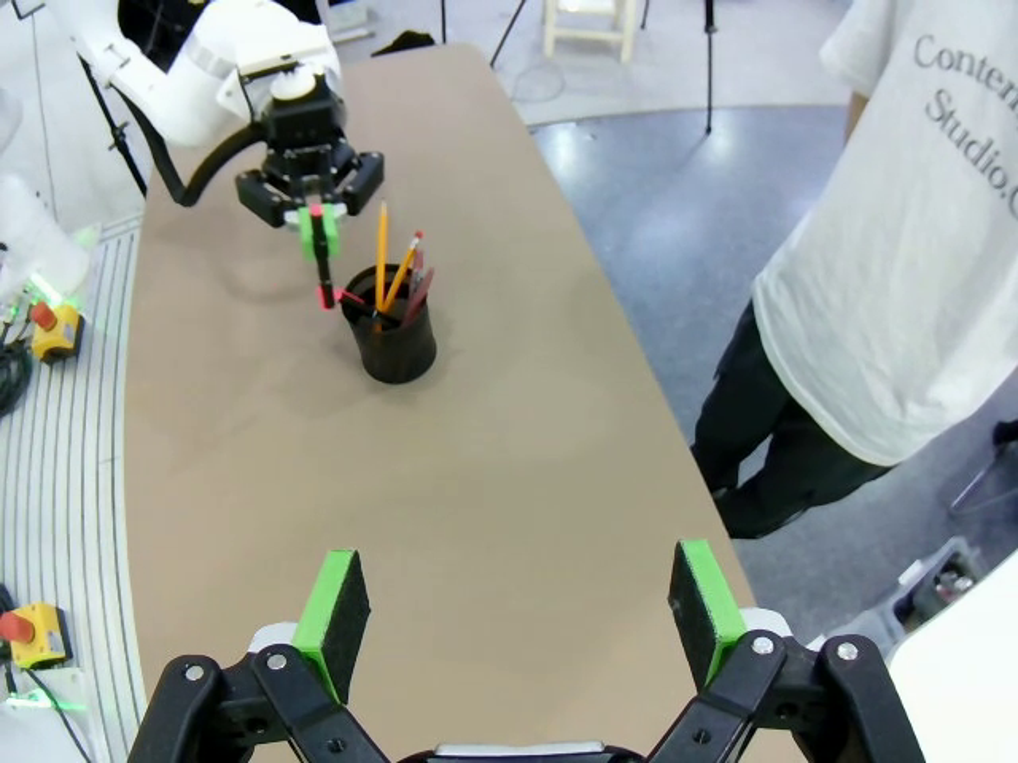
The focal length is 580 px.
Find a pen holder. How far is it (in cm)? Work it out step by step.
Pixel: (398, 350)
Edges: (356, 337), (427, 310)
Size in the image = sqrt((427 - 356)^2 + (337 - 310)^2) = 76 px
Physical size: about 7.3 cm
Depth = focal length * physical size / size in the image = 580 * 7.3 / 76 = 55.7 cm
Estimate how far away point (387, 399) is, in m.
0.590
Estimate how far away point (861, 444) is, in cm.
65.5
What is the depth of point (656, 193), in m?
2.097
